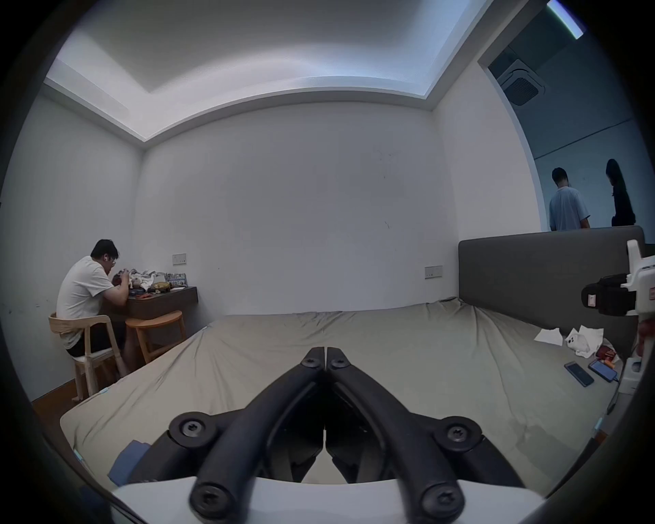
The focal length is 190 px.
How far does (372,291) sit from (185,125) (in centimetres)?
239.7

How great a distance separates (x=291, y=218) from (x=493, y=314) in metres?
1.59

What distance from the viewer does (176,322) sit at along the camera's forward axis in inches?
40.62

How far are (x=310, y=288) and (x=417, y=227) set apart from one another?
97.1cm

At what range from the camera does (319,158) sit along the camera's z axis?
1.41 metres

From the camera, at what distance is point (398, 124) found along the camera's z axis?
1.41 meters

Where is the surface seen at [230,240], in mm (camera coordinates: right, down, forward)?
(-777, -181, 1420)

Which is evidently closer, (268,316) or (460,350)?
(460,350)

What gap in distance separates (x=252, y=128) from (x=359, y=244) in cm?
140.2

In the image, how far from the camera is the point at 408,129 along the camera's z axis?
4.627 ft

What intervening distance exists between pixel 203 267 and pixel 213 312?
38.7 cm

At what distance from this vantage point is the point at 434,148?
1.42 m

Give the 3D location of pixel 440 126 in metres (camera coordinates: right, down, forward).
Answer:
(1.085, -1.320, 1.357)

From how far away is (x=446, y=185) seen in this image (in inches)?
56.26

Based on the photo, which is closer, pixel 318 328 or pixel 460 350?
pixel 460 350

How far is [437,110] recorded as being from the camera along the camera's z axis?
4.270 feet

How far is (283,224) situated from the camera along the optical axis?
4.670 ft

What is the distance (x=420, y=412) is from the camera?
389 mm

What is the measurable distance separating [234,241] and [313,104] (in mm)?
1423

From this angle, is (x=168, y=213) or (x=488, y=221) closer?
(x=488, y=221)

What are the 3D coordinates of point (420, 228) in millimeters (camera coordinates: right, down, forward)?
(746, -280, 1439)

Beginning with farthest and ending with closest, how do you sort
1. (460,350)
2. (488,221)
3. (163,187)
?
(163,187) → (488,221) → (460,350)

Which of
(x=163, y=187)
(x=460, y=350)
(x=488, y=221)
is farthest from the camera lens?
(x=163, y=187)
